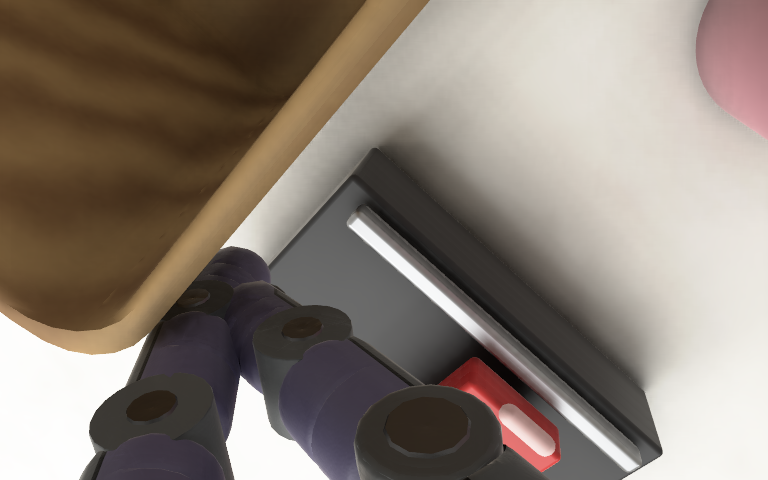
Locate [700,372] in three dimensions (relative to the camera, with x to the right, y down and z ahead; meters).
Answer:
(0.118, 0.049, 0.231)

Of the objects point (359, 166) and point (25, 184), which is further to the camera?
point (359, 166)

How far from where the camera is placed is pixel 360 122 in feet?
0.713

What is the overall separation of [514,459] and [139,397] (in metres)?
0.055

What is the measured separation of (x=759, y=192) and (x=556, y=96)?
0.073 m

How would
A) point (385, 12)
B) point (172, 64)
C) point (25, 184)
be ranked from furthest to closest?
point (172, 64) → point (25, 184) → point (385, 12)

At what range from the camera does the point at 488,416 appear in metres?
0.081

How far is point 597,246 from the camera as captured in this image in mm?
219

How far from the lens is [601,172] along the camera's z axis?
20.9 centimetres

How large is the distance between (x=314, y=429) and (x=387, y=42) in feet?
0.181

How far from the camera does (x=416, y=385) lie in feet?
0.299

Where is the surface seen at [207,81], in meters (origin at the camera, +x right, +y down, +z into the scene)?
(-0.053, -0.048, 0.187)

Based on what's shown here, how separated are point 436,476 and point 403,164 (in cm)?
15.7

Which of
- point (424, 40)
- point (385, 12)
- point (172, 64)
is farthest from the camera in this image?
point (424, 40)

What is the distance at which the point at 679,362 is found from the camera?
0.758 ft

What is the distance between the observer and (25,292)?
0.110 metres

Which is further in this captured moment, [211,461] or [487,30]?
[487,30]

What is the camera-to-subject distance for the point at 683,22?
18.7cm

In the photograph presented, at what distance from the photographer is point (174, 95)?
0.172m

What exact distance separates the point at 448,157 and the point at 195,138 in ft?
0.290

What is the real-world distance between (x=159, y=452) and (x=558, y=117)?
0.541ft

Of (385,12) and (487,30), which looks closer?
(385,12)

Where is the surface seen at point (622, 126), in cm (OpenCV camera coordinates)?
(7.7, -3.7, 20.2)
